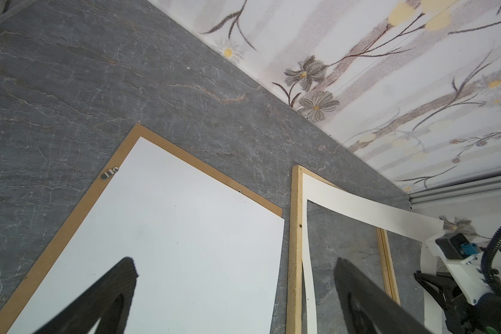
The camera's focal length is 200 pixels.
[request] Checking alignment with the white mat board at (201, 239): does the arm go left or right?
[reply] left
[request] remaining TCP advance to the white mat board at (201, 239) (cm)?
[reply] around 15.1 centimetres
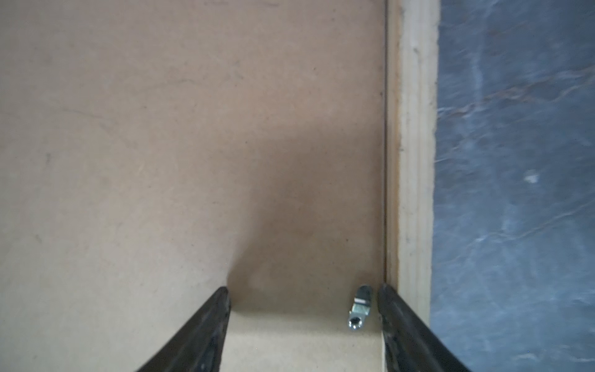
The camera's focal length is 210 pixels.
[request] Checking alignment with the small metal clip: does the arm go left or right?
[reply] right
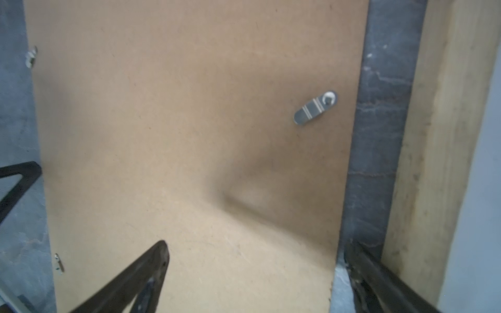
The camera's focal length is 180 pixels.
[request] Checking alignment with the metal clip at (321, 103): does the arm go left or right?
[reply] right
